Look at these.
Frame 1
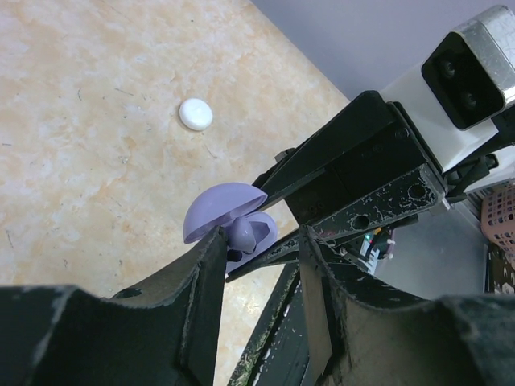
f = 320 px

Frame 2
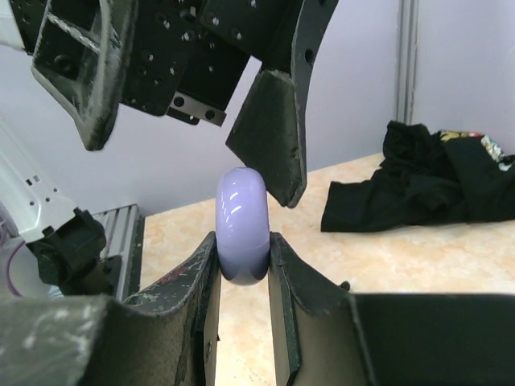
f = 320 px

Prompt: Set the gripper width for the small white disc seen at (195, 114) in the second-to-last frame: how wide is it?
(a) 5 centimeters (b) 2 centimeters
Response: (a)

